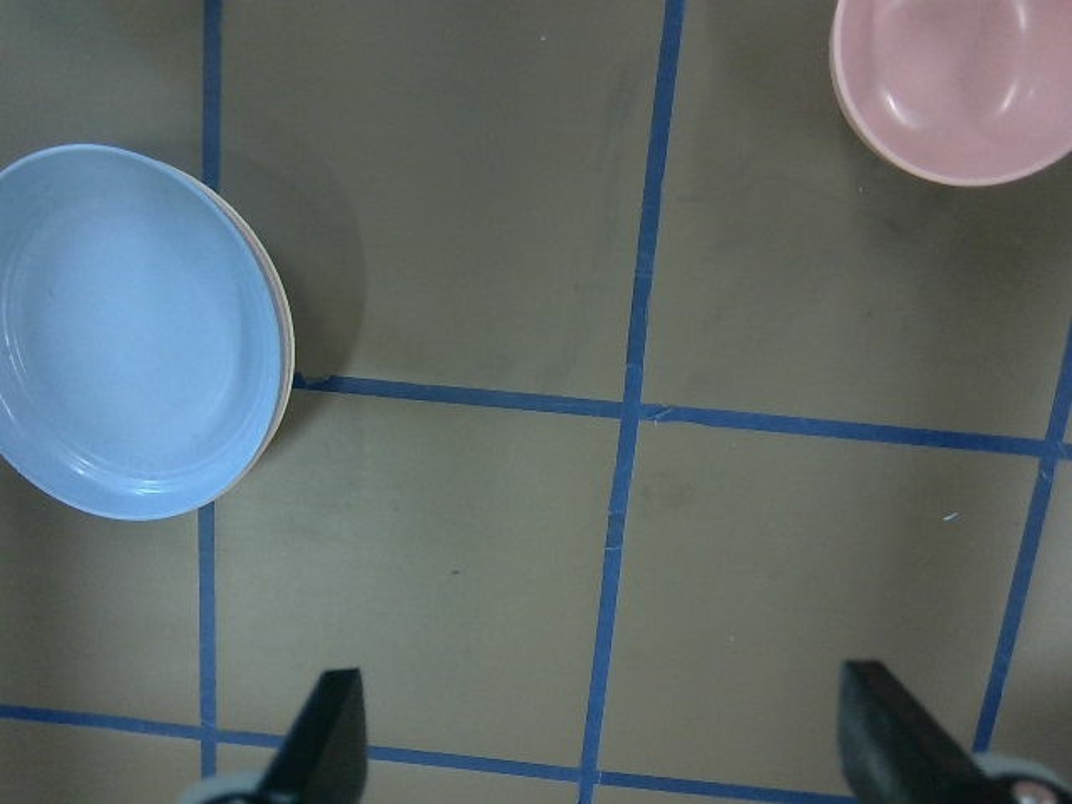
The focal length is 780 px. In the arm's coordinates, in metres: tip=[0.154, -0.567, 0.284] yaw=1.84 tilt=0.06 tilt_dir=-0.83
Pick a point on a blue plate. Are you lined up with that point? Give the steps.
Blue plate: pixel (146, 335)
Going straight down, the gripper lands at: (588, 432)
Error right in the picture ≈ -0.252 m
Error up in the picture ≈ 0.060 m
Picture right, in the arm's axes = (cos(yaw), sin(yaw)) = (cos(1.84), sin(1.84)) = (-0.266, 0.964)
Picture up, in the arm's axes = (-sin(yaw), cos(yaw)) = (-0.964, -0.266)
Move = error right · picture right + error up · picture up = -0.252 · (-0.266, 0.964) + 0.060 · (-0.964, -0.266) = (0.009, -0.259) m
Goal = tip + move = (0.154, -0.567) + (0.009, -0.259) = (0.163, -0.826) m
Distance to move = √(0.009² + (-0.259)²) = 0.259 m
Lined up (within 0.02 m)? 0.259 ≥ 0.02, so no
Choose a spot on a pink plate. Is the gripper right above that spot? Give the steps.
Pink plate: pixel (955, 87)
Going straight down, the gripper lands at: (588, 432)
Error right in the picture ≈ 0.188 m
Error up in the picture ≈ 0.179 m
Picture right, in the arm's axes = (cos(yaw), sin(yaw)) = (cos(1.84), sin(1.84)) = (-0.266, 0.964)
Picture up, in the arm's axes = (-sin(yaw), cos(yaw)) = (-0.964, -0.266)
Move = error right · picture right + error up · picture up = 0.188 · (-0.266, 0.964) + 0.179 · (-0.964, -0.266) = (-0.223, 0.134) m
Goal = tip + move = (0.154, -0.567) + (-0.223, 0.134) = (-0.069, -0.433) m
Distance to move = √((-0.223)² + 0.134²) = 0.260 m
Lined up (within 0.02 m)? 0.260 ≥ 0.02, so no
